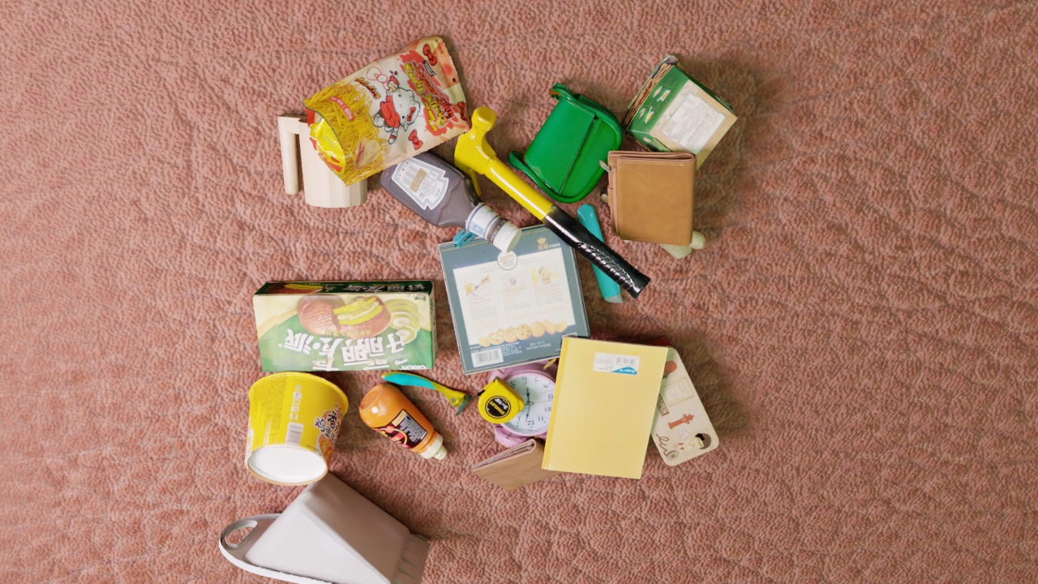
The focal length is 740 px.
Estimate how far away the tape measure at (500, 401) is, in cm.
102.6
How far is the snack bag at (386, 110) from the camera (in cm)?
89.7
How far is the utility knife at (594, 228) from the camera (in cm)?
103.2
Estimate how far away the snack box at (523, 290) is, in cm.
101.4
